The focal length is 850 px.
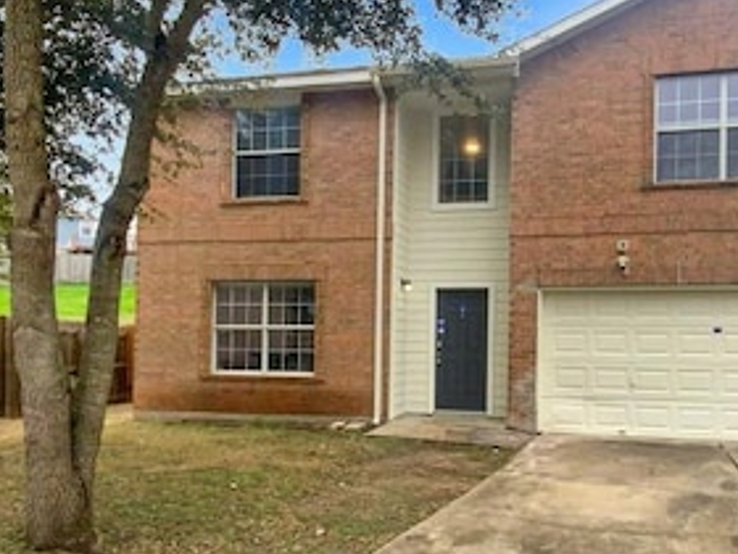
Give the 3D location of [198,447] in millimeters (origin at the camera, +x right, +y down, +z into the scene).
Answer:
(-2169, 2171, 11341)

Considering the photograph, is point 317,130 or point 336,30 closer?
point 336,30

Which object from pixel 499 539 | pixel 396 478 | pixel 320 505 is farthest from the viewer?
pixel 396 478

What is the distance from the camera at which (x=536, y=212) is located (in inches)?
487

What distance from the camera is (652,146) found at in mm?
11860

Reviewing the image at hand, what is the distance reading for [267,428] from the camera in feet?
43.8

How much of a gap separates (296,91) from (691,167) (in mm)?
6234

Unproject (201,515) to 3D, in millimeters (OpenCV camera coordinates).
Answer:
(-1345, 1926, 7184)

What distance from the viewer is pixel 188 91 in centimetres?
1026

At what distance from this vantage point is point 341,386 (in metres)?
13.6

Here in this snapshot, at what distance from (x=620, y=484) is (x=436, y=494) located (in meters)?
1.91

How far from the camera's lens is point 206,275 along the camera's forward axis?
14.4 m

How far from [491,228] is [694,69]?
3928 mm

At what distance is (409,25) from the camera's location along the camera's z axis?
8.35m

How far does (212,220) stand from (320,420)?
376 cm

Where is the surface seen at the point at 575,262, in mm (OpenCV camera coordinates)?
(2993, -223, 12147)

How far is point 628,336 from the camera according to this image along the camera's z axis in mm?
12126

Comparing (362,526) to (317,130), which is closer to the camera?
(362,526)

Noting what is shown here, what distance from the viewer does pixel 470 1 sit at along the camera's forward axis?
7.86 m

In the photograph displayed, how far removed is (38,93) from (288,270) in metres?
8.28

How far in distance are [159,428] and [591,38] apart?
8736 mm

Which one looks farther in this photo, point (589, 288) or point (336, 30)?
point (589, 288)

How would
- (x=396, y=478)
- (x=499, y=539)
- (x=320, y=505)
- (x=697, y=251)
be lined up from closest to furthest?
(x=499, y=539)
(x=320, y=505)
(x=396, y=478)
(x=697, y=251)
